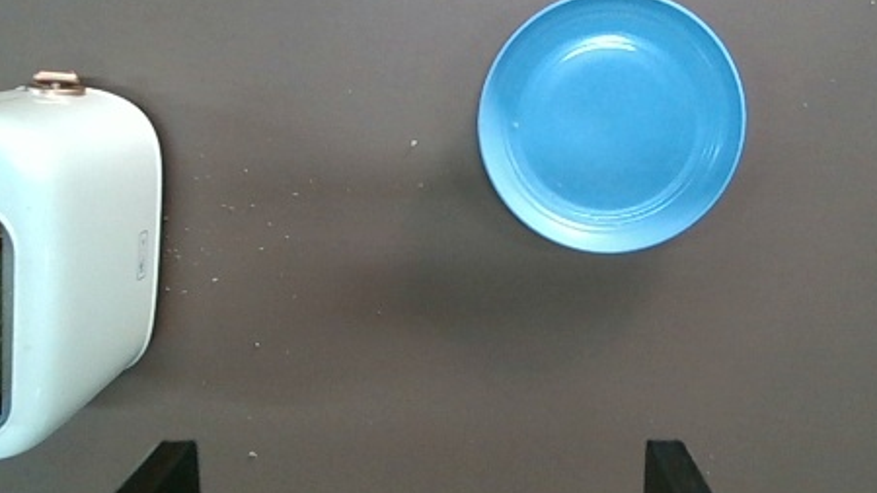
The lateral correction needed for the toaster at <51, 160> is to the left.
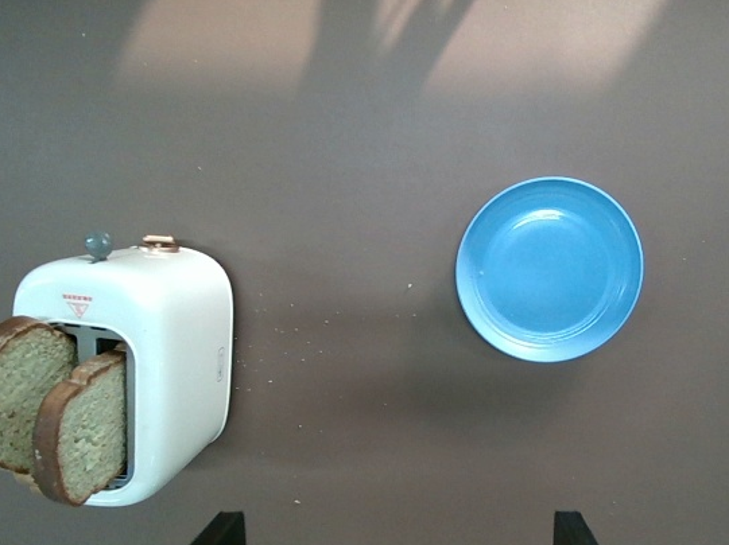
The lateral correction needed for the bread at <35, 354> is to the left.
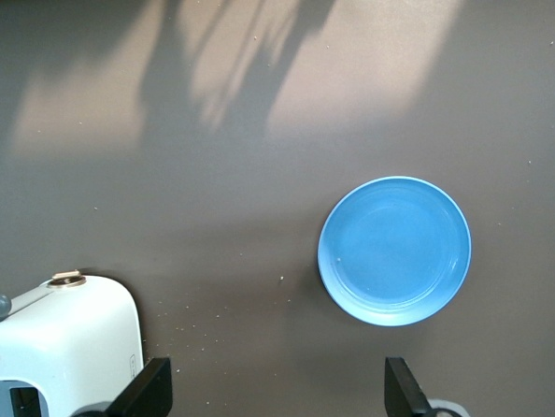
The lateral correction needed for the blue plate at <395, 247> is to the right.
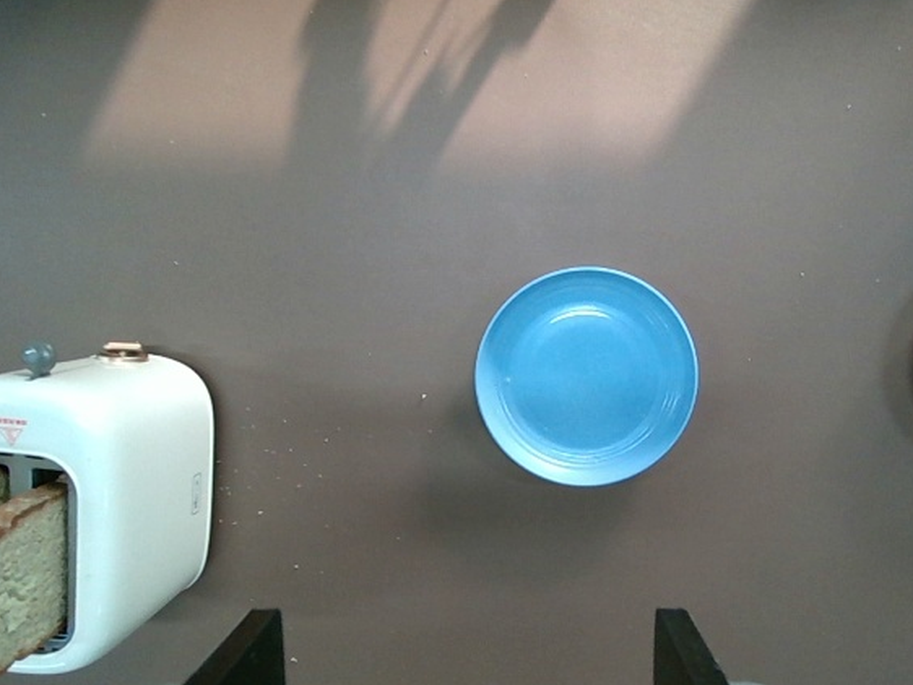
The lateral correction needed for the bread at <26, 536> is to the left.
